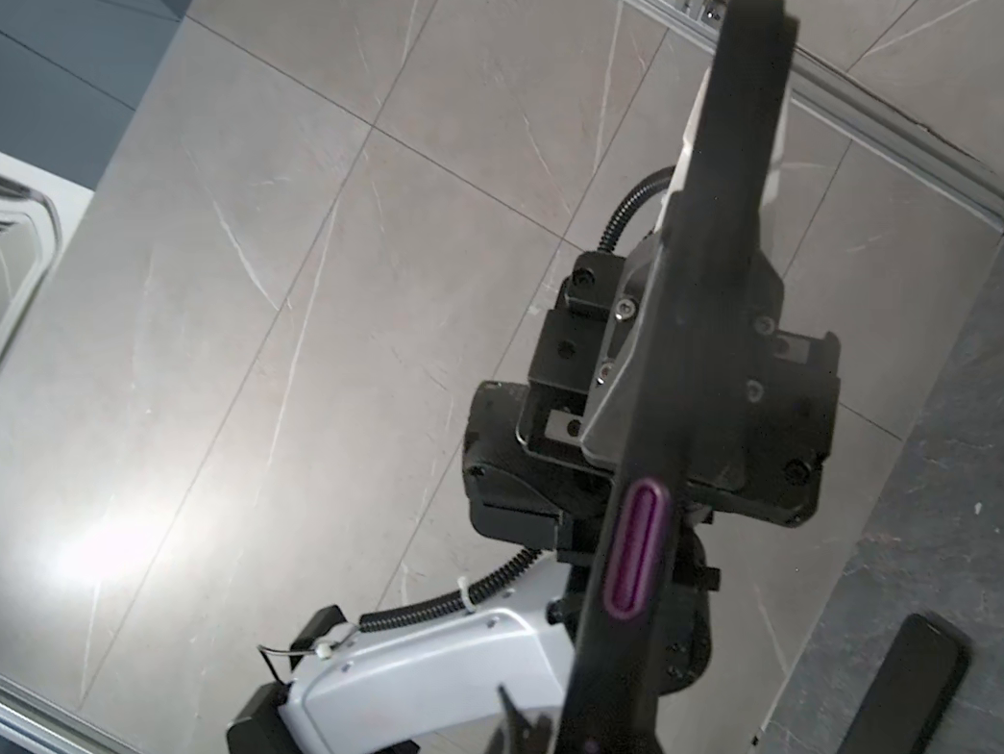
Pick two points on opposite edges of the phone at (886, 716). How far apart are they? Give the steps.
True span ~ 6.1 cm
Edge pixels: (861, 704), (928, 738)
Apparent span = sqrt((928 - 861)**2 + (738 - 704)**2) = 75 px
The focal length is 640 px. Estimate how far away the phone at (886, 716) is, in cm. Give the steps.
Depth = focal length * true span / apparent span = 640 * 6.1 / 75 = 52.1 cm
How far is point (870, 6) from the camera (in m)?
0.627
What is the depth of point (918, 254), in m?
0.773
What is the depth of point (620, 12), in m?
0.759
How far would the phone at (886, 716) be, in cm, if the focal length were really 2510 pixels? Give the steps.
Depth = focal length * true span / apparent span = 2510 * 6.1 / 75 = 204.1 cm
